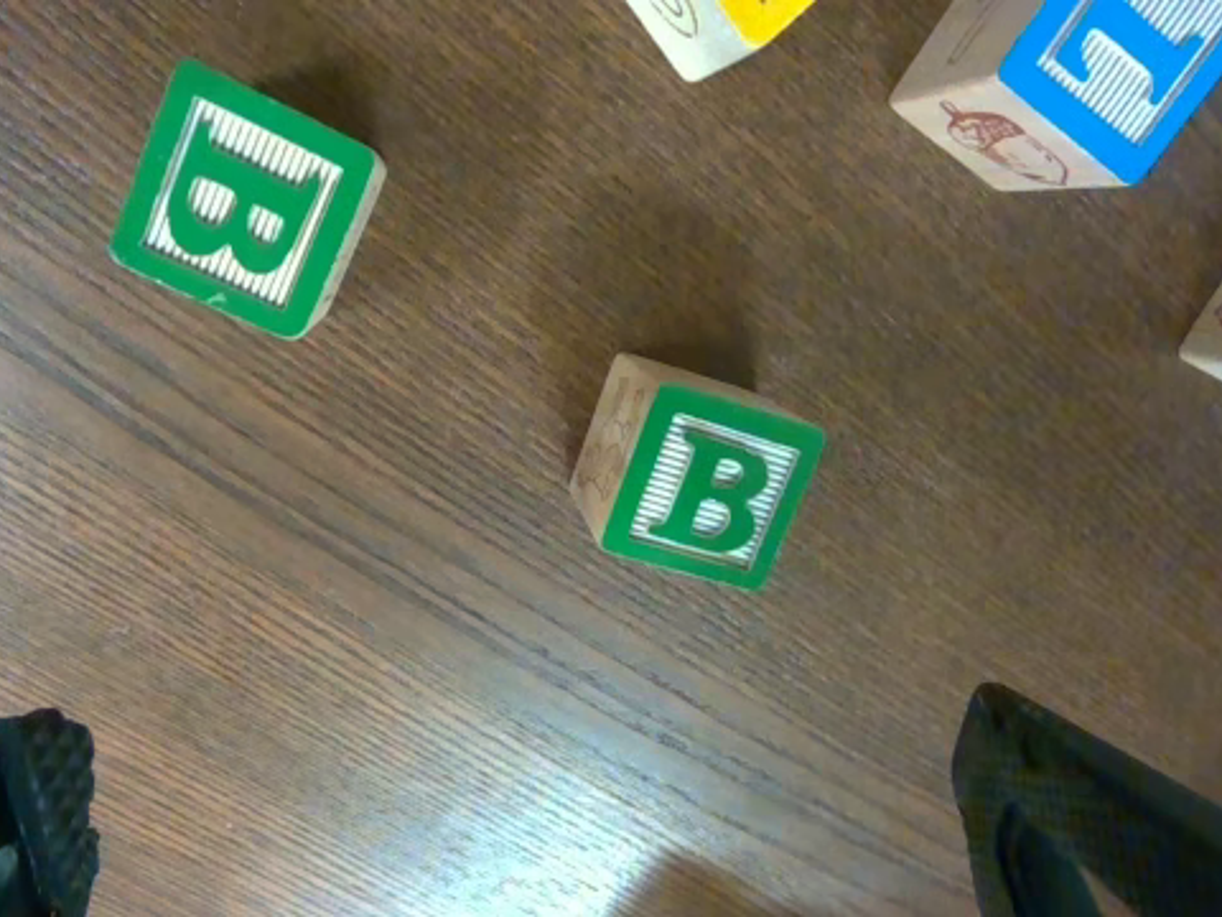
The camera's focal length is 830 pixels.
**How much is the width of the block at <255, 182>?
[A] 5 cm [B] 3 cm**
[B]

